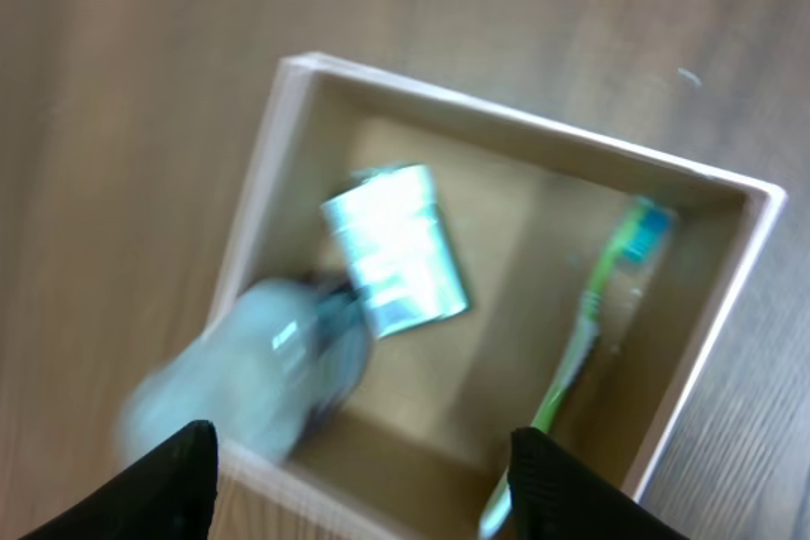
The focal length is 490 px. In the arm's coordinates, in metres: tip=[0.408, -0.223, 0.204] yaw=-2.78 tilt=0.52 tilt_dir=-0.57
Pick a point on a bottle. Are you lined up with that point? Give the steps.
Bottle: pixel (267, 372)
Where the gripper would land: (478, 313)
Gap right in the picture ≈ -0.070 m
Gap up in the picture ≈ -0.013 m
Picture right, in the arm's axes = (cos(yaw), sin(yaw)) = (cos(-2.78), sin(-2.78)) = (-0.935, -0.354)
Picture up, in the arm's axes = (-sin(yaw), cos(yaw)) = (0.354, -0.935)
Move = gap right × picture right + gap up × picture up = -0.070 × (-0.935, -0.354) + (-0.013) × (0.354, -0.935) = (0.061, 0.037) m
Goal = tip + move = (0.408, -0.223) + (0.061, 0.037) = (0.469, -0.186) m
Distance to move = √(0.061² + 0.037²) = 0.071 m
Lined up (within 0.02 m)? 0.071 ≥ 0.02, so no
